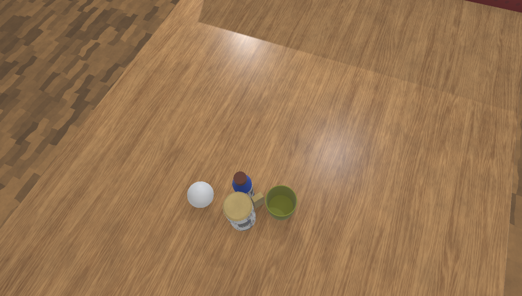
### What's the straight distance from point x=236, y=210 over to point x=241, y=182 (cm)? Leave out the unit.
6.2

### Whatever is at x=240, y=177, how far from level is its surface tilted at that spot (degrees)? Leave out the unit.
0

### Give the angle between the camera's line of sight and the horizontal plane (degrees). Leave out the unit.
64

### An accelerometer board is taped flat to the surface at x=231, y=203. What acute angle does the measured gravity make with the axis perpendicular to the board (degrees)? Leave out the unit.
0

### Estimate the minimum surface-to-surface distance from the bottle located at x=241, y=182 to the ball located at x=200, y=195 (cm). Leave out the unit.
5.5

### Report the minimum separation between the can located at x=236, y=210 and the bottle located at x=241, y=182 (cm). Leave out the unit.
0.7

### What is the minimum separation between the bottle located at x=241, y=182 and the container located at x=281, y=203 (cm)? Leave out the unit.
3.8

